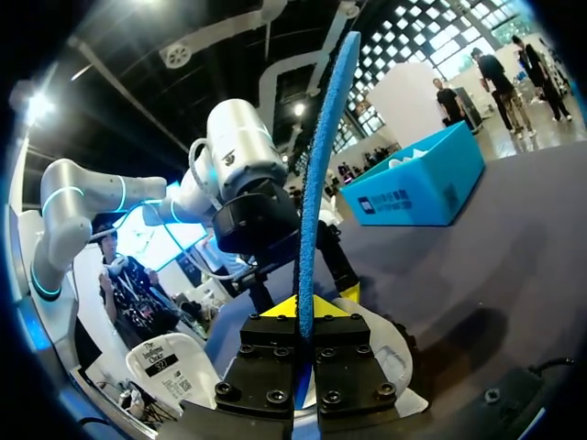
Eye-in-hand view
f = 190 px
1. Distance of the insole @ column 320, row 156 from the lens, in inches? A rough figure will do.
3 in
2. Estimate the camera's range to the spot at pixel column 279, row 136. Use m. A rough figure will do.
7.29 m
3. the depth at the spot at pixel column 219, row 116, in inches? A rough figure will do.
10 in
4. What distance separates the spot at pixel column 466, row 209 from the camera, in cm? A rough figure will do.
29 cm
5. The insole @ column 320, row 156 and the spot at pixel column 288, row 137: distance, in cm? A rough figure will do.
830 cm
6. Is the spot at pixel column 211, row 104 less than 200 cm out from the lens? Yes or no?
No
